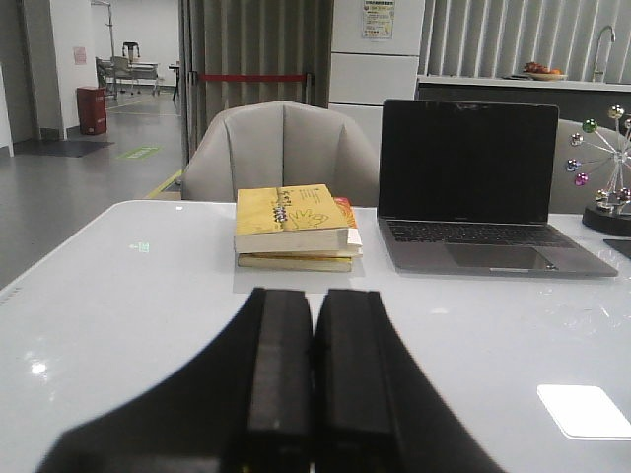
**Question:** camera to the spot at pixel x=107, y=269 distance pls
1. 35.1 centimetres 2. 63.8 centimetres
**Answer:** 2

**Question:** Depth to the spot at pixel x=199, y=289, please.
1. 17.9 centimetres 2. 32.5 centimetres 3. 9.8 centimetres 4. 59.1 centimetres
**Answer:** 4

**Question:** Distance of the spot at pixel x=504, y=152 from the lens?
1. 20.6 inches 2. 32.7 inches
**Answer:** 2

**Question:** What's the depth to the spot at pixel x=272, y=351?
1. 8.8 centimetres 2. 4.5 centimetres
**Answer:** 1

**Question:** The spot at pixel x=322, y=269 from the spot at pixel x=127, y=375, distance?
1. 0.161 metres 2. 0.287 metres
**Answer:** 2

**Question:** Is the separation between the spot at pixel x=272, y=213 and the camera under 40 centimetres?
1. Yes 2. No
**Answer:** 2

